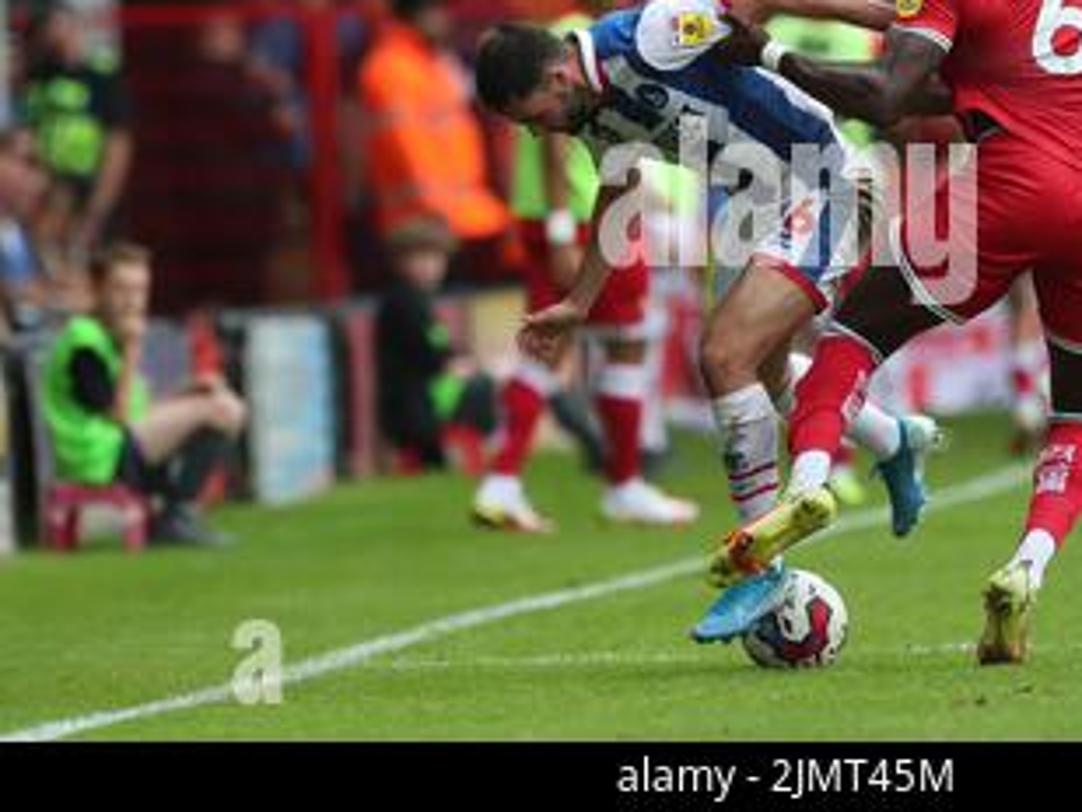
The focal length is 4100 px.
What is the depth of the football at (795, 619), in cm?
1137.5
